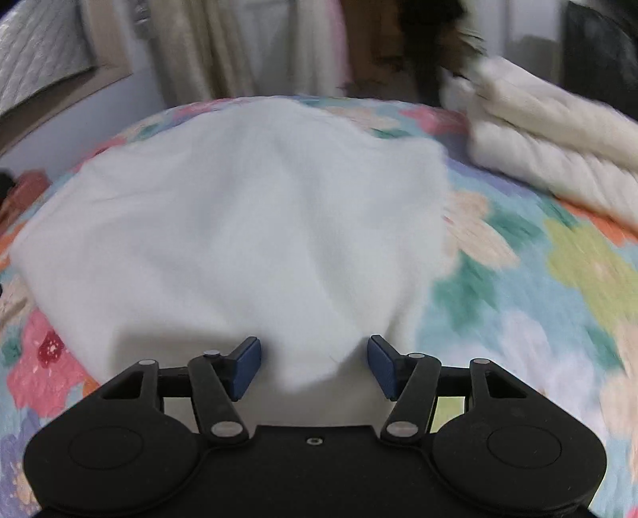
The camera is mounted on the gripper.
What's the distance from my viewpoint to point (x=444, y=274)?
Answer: 8.5 inches.
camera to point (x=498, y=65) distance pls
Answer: 12.8 inches.
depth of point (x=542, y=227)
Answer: 9.6 inches.
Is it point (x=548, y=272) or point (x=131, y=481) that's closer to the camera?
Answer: Point (x=131, y=481).
